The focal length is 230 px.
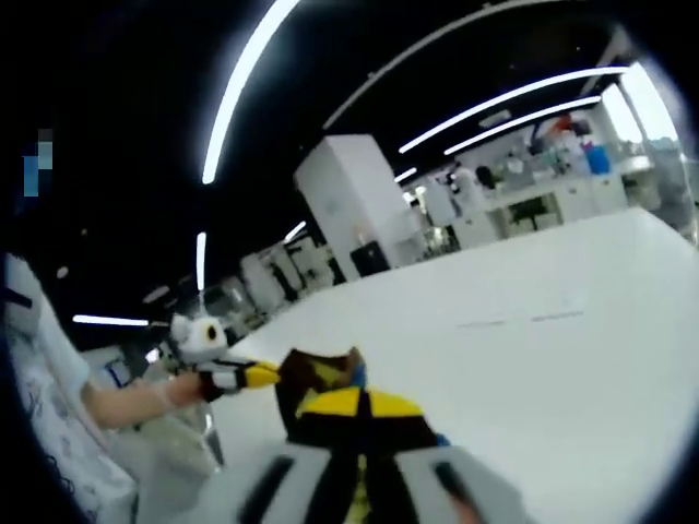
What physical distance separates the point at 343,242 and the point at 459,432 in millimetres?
3184

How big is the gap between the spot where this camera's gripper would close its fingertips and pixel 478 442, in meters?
0.215

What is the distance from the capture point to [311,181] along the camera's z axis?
318.5 cm

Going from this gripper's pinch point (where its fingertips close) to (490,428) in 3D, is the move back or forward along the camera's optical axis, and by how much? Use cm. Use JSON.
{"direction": "forward", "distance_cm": 8.9}

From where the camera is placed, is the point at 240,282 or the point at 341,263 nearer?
the point at 341,263

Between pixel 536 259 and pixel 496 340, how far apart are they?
383 millimetres

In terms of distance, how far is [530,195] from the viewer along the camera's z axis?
65.41 inches

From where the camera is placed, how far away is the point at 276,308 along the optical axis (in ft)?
19.115

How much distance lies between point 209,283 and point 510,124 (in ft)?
29.116

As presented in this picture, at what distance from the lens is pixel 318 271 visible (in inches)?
240.41

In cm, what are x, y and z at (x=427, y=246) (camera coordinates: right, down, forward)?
(96.4, -52.9, 313.2)

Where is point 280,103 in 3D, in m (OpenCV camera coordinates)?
(-0.979, -2.221, 2.043)

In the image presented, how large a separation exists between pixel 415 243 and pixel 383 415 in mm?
3167

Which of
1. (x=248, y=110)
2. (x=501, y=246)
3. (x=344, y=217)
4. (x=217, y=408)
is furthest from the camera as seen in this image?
(x=344, y=217)

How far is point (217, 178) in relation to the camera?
9.373 feet

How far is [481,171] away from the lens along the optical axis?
4.552 m

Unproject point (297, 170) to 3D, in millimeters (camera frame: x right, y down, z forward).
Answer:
(-995, -1806, 3262)

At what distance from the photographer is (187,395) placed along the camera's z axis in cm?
26.0

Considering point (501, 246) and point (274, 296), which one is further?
point (274, 296)

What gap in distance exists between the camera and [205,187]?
2.870m

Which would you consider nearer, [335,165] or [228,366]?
[228,366]

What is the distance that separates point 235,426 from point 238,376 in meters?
0.372

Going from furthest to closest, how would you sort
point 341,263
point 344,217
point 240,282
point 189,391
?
1. point 240,282
2. point 341,263
3. point 344,217
4. point 189,391

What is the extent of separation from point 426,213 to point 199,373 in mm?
2731

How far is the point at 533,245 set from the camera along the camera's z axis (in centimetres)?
65.3

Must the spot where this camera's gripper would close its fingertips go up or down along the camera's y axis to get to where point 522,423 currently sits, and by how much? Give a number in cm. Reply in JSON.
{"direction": "down", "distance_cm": 12.0}

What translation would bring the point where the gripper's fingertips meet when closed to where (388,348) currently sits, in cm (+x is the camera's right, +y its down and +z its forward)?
(6.0, 10.8, 42.6)
